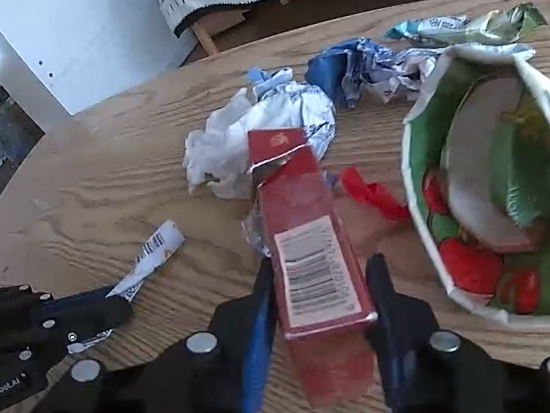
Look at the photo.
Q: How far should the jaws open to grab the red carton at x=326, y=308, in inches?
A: 0.9 inches
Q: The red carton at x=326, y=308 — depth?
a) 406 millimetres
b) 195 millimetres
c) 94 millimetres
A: c) 94 millimetres
